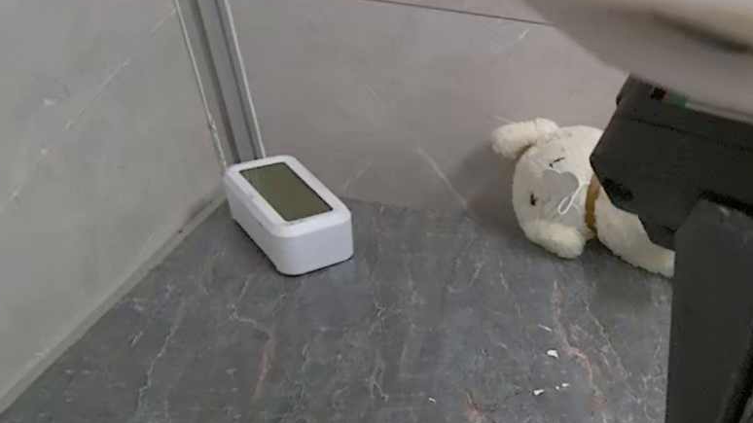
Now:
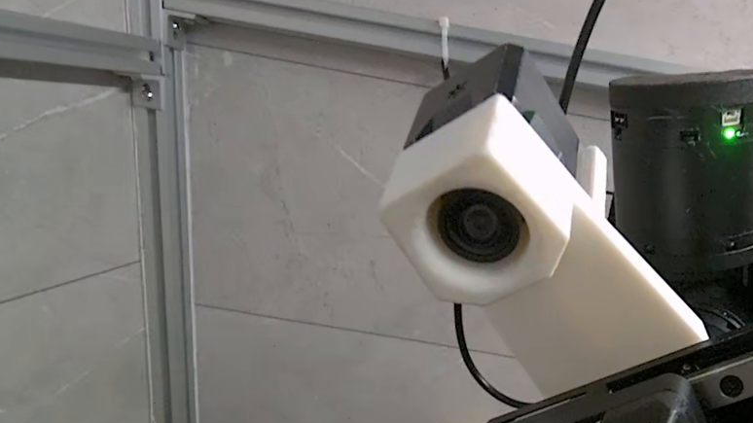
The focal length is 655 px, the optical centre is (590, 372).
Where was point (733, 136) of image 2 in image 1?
moved
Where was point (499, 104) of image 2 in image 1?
moved
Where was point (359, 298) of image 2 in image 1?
out of view
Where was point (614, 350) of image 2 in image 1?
moved
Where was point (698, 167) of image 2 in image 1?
moved
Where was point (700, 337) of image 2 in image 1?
moved
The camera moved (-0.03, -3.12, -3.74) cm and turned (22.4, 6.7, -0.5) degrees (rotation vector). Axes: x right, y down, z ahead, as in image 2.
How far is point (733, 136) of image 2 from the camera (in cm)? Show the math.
In image 1: it moved, so can't triangulate
Depth ≈ 21.5 cm
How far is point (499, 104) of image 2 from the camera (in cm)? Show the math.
In image 1: it moved, so can't triangulate
Depth ≈ 12.5 cm
